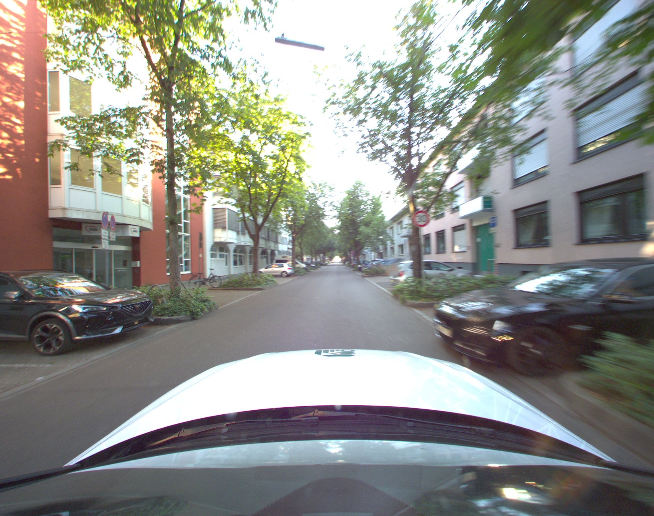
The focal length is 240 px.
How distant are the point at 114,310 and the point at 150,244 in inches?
462

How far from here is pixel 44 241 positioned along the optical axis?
9258mm

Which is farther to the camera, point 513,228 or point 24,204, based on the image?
point 513,228

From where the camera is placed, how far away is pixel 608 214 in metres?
8.59

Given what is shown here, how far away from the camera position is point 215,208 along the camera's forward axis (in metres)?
21.4

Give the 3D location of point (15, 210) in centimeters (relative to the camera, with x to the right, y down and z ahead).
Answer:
(-1092, -158, 846)

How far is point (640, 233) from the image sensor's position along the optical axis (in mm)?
7283

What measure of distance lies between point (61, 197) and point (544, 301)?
1502 cm

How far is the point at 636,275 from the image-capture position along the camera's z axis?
3.60 meters

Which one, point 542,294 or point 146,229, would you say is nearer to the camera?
point 542,294

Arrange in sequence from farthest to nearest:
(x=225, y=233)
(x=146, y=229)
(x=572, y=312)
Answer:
(x=225, y=233) → (x=146, y=229) → (x=572, y=312)

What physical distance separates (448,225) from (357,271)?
47.2 feet

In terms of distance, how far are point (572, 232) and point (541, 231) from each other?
15.7ft

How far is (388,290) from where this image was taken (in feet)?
38.8

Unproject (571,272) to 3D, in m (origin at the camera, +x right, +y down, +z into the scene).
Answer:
(4.56, 0.31, 4.65)

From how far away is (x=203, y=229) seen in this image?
66.4 ft

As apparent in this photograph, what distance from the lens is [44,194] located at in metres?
9.34

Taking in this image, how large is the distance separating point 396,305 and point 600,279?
522 cm

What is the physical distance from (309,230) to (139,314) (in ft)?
95.7

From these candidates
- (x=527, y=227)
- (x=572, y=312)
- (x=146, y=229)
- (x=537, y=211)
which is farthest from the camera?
(x=146, y=229)

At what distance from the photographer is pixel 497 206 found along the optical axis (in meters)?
13.5

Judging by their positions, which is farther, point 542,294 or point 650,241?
point 650,241

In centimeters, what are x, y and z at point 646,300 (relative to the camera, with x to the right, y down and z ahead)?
(404, 55, 313)
